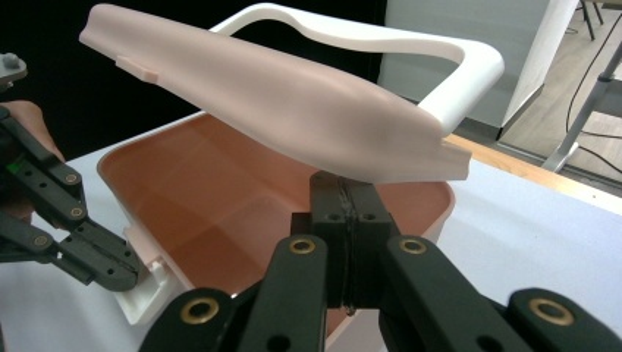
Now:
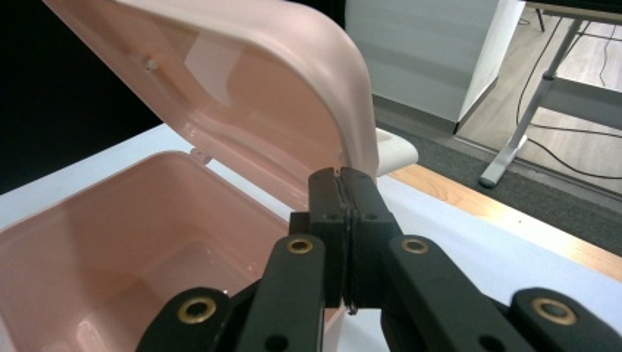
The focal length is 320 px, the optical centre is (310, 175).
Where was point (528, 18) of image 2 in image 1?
[576, 27]
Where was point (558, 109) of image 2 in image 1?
[615, 113]
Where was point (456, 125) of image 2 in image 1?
[500, 130]
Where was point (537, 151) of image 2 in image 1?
[590, 159]
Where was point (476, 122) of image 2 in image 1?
[520, 129]
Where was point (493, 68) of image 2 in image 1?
[539, 74]
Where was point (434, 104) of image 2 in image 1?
[476, 109]
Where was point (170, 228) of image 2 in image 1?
[244, 179]
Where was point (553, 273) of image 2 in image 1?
out of view
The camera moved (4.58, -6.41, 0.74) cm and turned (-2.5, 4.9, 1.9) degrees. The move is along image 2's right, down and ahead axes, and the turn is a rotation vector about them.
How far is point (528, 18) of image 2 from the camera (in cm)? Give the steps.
Match in image 1: (576, 27)
Lens distortion: small
With the camera's turn undone = (576, 27) rotated by (2.5, -4.9, -1.9) degrees = (533, 12)
Parallax in y = 12 − 18 = -6 px, too small to triangulate
Estimated depth ≈ 345.8 cm
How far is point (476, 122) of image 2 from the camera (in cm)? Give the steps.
Match in image 1: (520, 129)
Lens distortion: small
With the camera's turn undone = (520, 129) rotated by (2.5, -4.9, -1.9) degrees = (482, 111)
Parallax in y = 111 − 122 = -11 px
Pixels from centre = 111 − 175 = -64 px
Depth = (focal length × move down − pixels from centre × move ahead) ÷ parallax = (320 × (-6.41) − (-64) × 0.74) ÷ (-11) = (-2051.2 − (-47.36)) ÷ (-11) = -2003.84 ÷ (-11) = 182.2 cm
